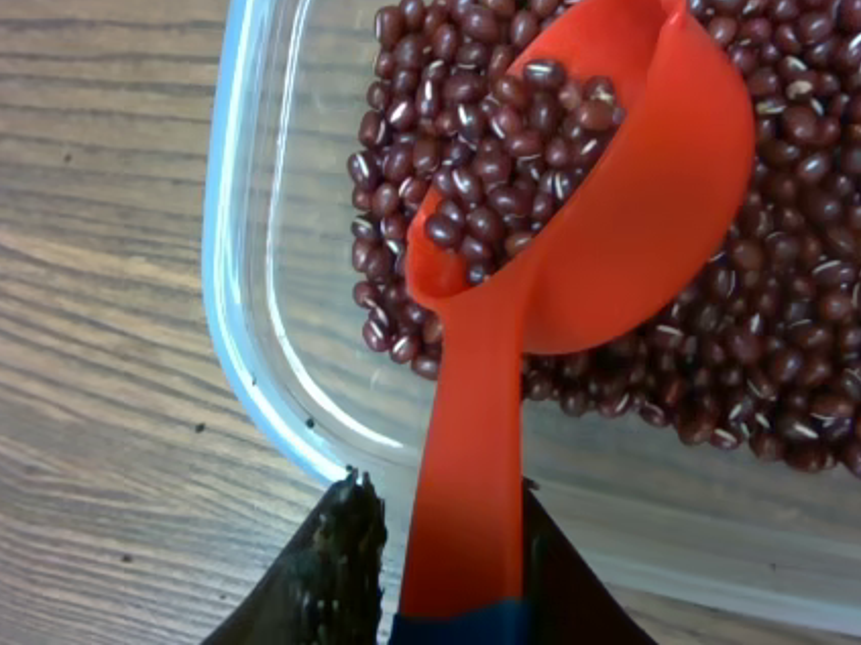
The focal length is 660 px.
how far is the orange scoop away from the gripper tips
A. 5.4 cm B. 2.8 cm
A
